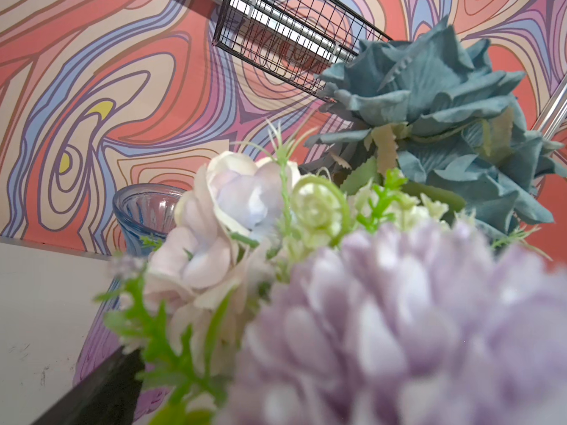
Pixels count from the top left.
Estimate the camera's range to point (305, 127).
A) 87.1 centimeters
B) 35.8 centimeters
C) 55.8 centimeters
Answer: C
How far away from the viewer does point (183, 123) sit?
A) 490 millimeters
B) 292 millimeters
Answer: A
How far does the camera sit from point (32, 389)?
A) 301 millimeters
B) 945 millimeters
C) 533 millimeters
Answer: A
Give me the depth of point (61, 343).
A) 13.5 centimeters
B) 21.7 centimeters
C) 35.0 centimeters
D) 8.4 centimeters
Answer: C
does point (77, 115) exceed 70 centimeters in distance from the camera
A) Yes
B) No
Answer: B
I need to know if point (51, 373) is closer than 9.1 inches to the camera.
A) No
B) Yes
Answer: A
